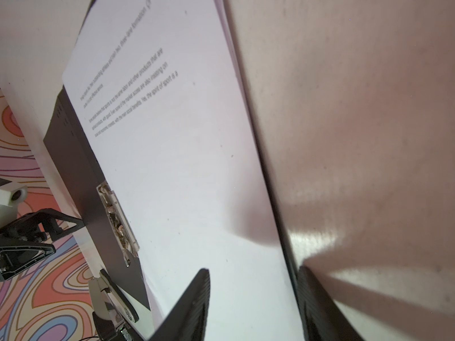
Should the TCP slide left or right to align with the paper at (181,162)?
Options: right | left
left
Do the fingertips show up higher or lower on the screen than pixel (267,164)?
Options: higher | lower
lower
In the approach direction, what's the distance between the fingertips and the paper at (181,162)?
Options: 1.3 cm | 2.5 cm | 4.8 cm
4.8 cm
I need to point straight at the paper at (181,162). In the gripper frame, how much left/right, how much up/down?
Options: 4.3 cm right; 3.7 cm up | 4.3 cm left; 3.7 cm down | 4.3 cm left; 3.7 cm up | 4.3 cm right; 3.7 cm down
4.3 cm left; 3.7 cm up
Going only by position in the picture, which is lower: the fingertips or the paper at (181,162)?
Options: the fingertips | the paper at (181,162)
the fingertips
